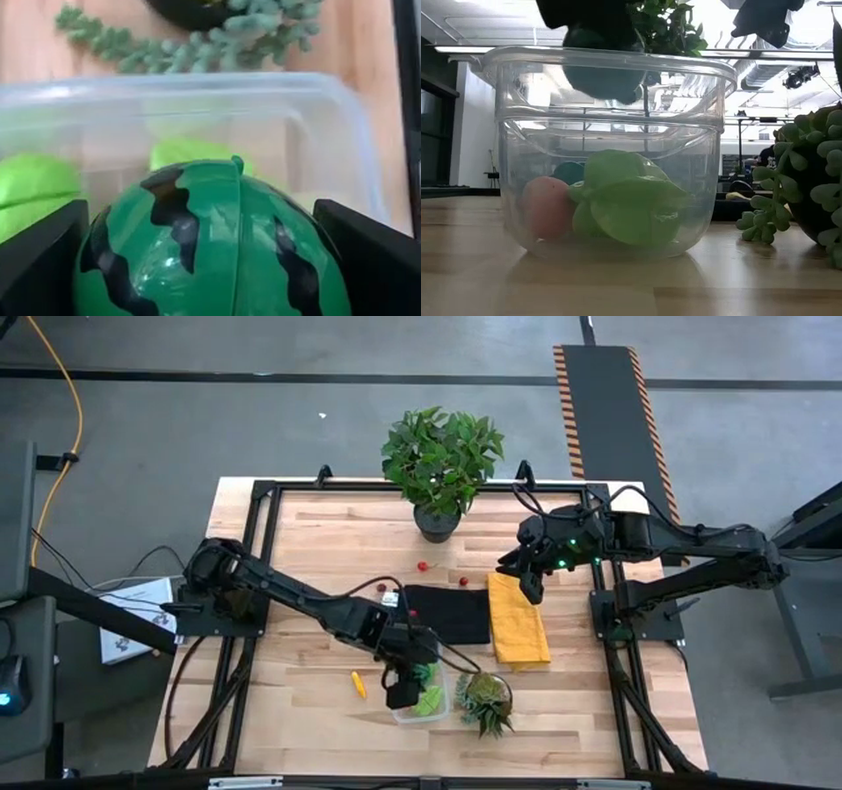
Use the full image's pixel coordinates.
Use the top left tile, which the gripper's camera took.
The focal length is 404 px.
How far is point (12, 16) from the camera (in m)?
0.214
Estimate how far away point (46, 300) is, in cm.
7.8
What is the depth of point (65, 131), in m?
0.213
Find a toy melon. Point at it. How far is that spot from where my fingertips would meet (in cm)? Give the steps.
Where the fingertips would meet: at (210, 221), depth ≈ 11.0 cm
Toy melon: at (210, 267), depth ≈ 7.1 cm
Forward = object depth - fingertip depth = 7.1 - 11.0 = -3.9 cm
Right of the fingertips ≈ -0.3 cm
Down from the fingertips ≈ 0.1 cm
Total distance = √(forward² + right² + down²) = √((-3.9)² + (-0.3)² + 0.1²) = 3.9 cm
